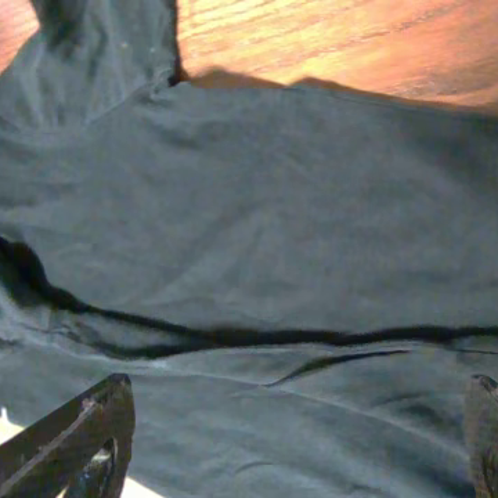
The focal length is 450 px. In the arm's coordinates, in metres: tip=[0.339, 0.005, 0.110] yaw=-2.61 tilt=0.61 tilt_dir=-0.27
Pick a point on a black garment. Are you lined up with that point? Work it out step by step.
Black garment: pixel (459, 244)
Where the gripper would land, going straight down: (415, 322)
Offset right in the image ≈ 0.020 m
Offset up in the image ≈ 0.036 m
Image right, in the arm's axes = (cos(yaw), sin(yaw)) = (cos(-2.61), sin(-2.61)) = (-0.862, -0.507)
Image up, in the arm's axes = (-sin(yaw), cos(yaw)) = (0.507, -0.862)
Move = offset right · image right + offset up · image up = 0.020 · (-0.862, -0.507) + 0.036 · (0.507, -0.862) = (0.001, -0.041) m
Target = tip + move = (0.339, 0.005) + (0.001, -0.041) = (0.340, -0.036) m
Distance to move = √(0.001² + (-0.041)²) = 0.041 m
Lined up (within 0.02 m)? 0.041 ≥ 0.02, so no
